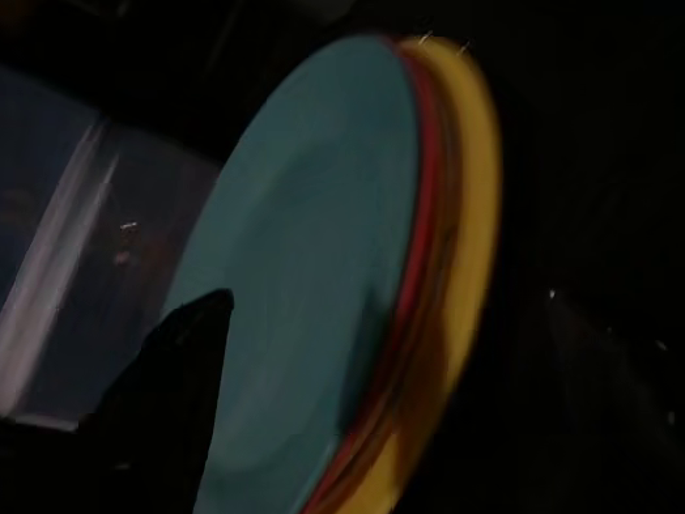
In this image, the depth of the spot at (416, 447) is roughly 118 millimetres.
The camera is separated from the spot at (395, 300) by 129 millimetres.
The camera sees the spot at (600, 183) at a depth of 126 millimetres.
The spot at (600, 183) lies at a distance from the spot at (332, 497) of about 99 millimetres.
